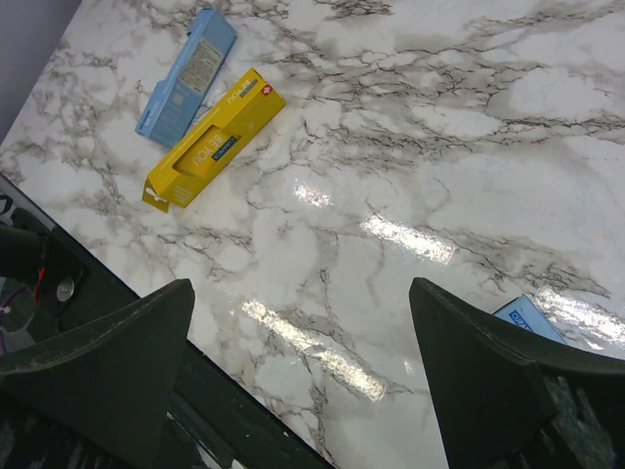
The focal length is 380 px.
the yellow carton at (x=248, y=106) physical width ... 4.9cm.
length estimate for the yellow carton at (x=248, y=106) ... 17.5cm.
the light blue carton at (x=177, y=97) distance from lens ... 42.4cm.
